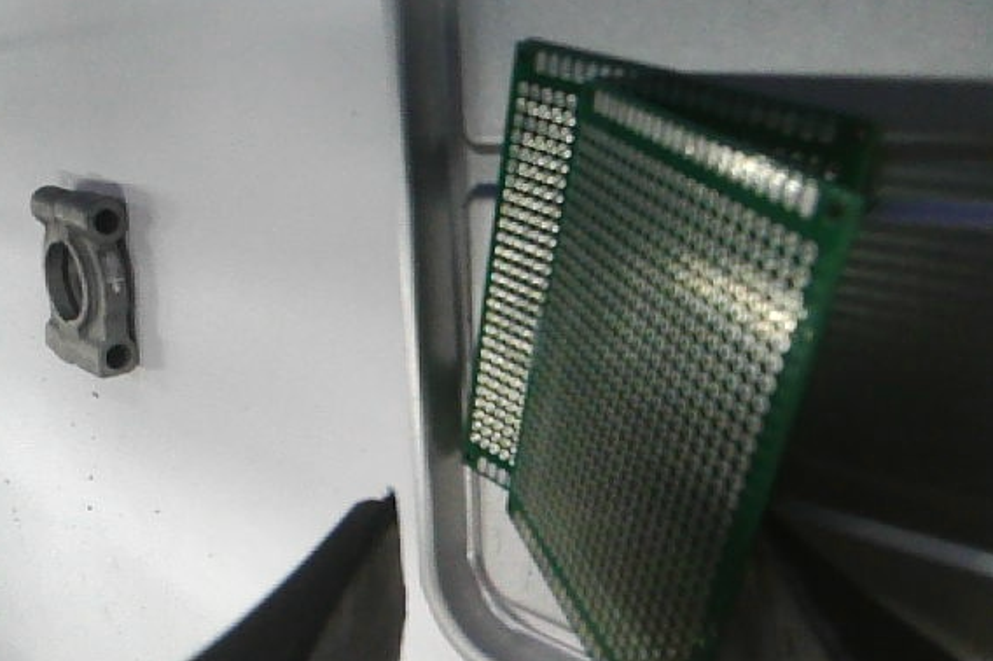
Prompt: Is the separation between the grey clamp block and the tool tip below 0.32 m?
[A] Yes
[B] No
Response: A

